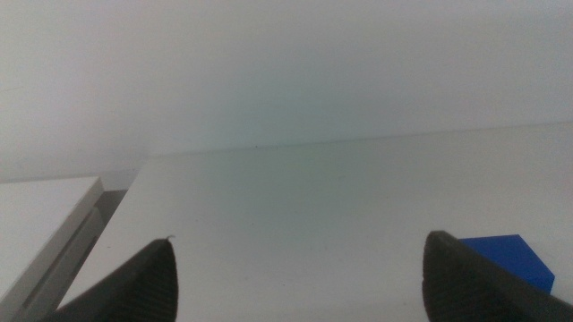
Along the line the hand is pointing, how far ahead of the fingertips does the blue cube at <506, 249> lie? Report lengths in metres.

Approximately 0.163 m

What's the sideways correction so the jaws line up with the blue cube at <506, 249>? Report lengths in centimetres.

Right 16.4 cm

